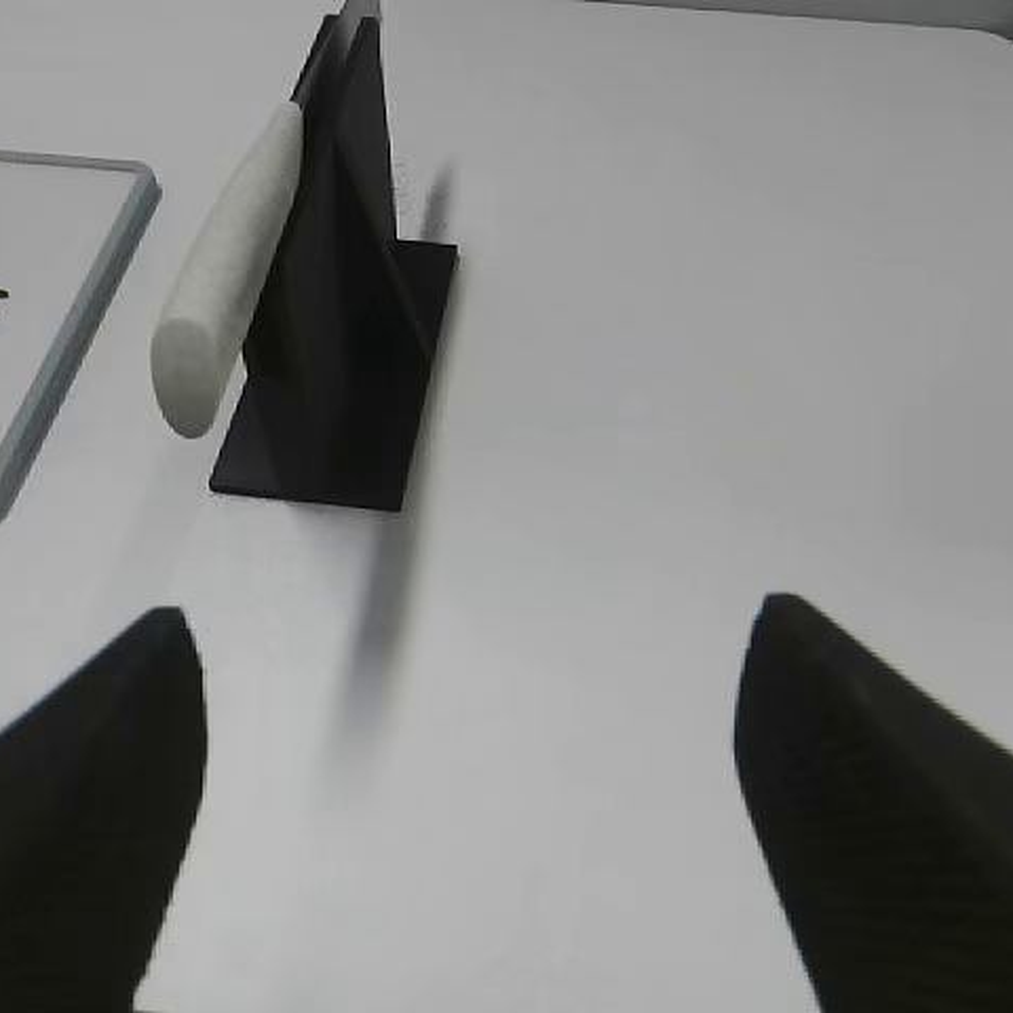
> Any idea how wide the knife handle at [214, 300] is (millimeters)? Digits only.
22
